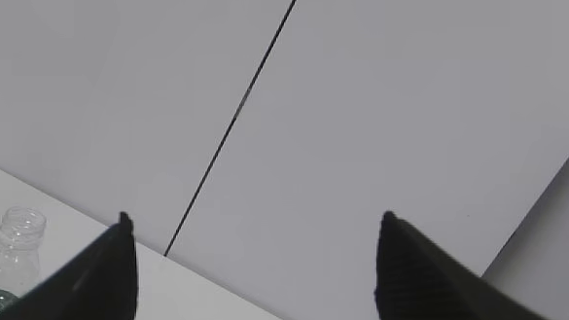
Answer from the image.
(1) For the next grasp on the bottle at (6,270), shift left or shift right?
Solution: left
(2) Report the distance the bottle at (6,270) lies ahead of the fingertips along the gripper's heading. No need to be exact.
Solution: 19 centimeters
